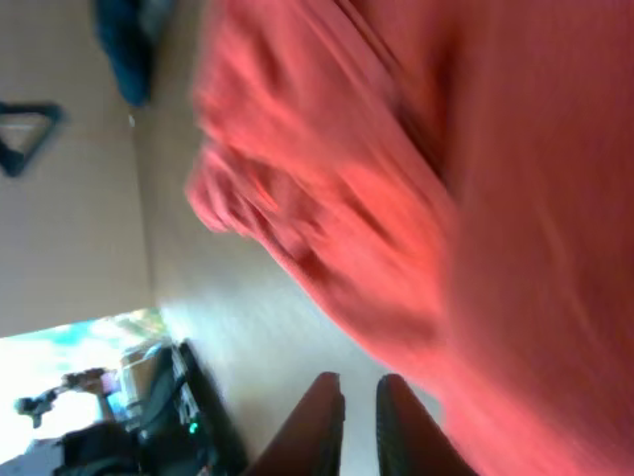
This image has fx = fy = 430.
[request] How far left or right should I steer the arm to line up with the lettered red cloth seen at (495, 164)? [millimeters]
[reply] 37 millimeters to the right
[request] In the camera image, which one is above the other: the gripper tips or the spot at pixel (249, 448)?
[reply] the gripper tips
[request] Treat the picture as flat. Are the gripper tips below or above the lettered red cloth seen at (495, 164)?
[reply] below
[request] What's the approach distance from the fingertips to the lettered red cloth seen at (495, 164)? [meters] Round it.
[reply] 0.04 meters
